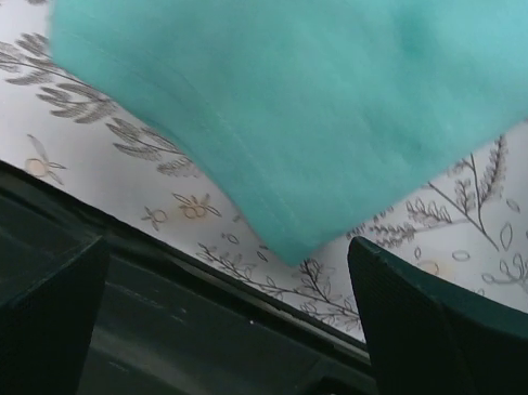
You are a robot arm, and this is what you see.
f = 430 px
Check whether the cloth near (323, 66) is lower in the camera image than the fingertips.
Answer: no
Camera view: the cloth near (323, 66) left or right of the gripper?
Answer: right
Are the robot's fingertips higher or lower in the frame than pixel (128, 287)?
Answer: higher
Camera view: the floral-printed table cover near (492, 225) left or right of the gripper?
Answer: right
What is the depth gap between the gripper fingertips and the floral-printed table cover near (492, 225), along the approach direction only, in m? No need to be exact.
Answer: about 0.01 metres
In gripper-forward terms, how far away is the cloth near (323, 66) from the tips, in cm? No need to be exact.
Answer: about 4 centimetres
